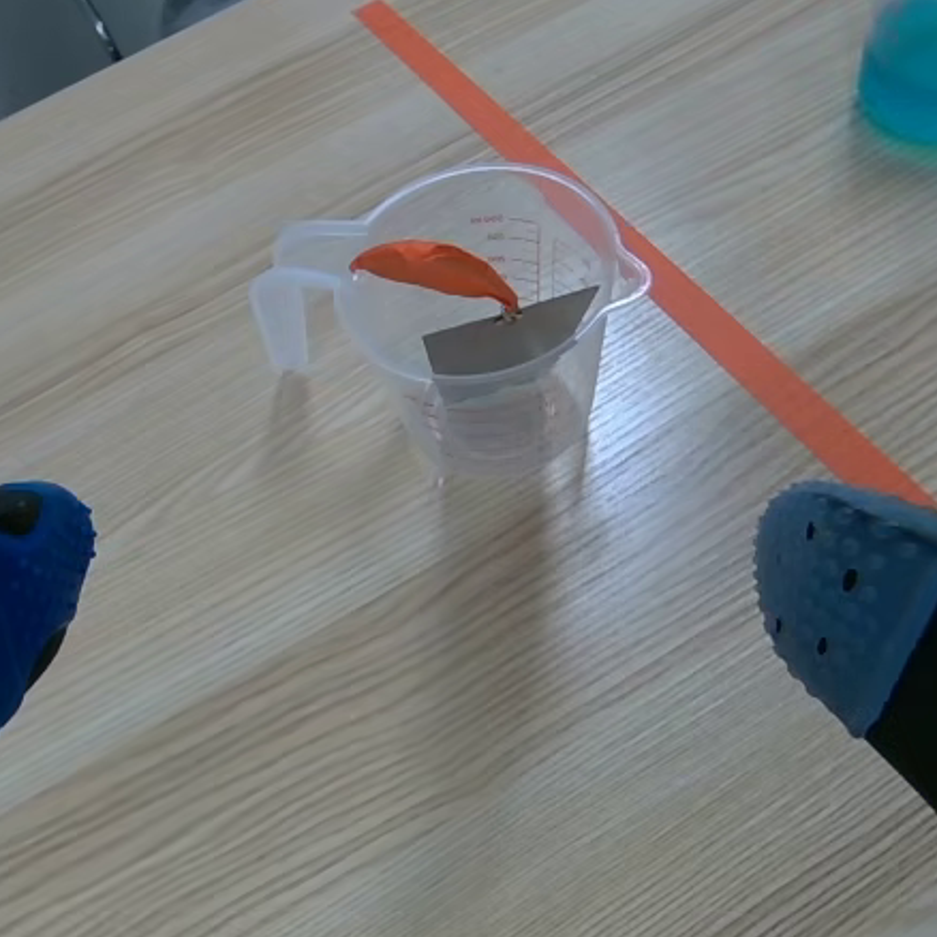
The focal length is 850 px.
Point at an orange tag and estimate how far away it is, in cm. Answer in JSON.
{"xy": [443, 268], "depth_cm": 25.6}
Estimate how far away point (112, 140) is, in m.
0.476
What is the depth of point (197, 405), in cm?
37.8
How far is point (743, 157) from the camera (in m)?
0.386
